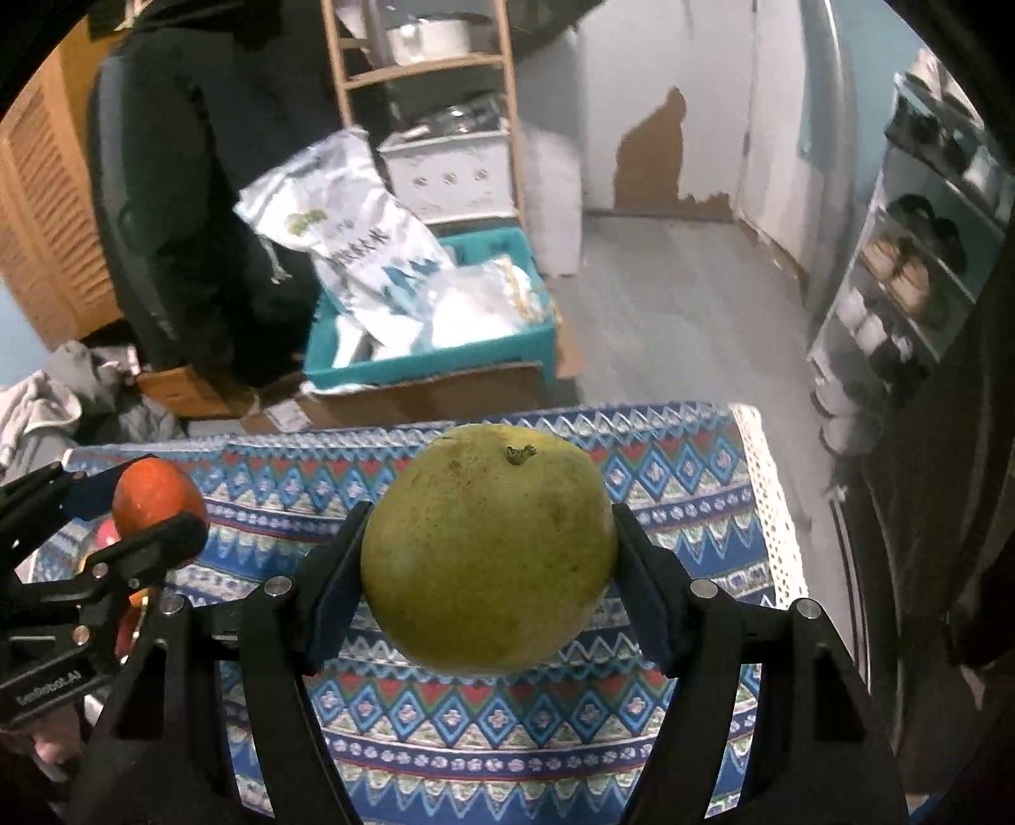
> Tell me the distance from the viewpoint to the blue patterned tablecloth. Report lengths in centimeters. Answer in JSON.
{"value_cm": 21.5}
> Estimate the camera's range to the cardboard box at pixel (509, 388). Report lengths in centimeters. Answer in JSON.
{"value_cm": 56.2}
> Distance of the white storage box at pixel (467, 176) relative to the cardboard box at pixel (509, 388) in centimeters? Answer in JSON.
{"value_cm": 37.6}
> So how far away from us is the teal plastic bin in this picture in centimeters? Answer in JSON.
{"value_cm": 50.4}
